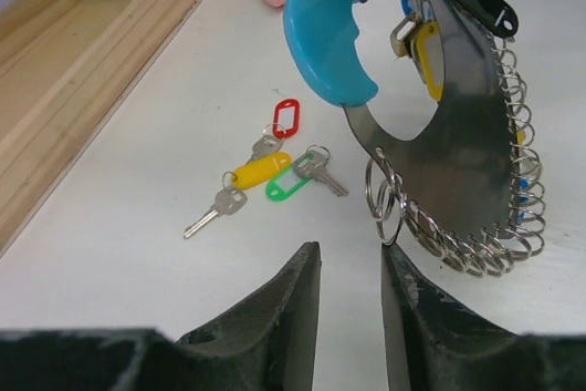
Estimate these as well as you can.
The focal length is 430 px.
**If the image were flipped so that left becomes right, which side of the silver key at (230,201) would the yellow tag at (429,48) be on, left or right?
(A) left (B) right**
A

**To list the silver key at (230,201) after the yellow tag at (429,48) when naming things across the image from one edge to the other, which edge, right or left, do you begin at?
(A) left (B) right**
B

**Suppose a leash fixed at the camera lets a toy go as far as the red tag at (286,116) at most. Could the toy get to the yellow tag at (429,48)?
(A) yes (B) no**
A

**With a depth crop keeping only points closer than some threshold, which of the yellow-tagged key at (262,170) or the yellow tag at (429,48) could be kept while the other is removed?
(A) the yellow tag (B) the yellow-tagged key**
A

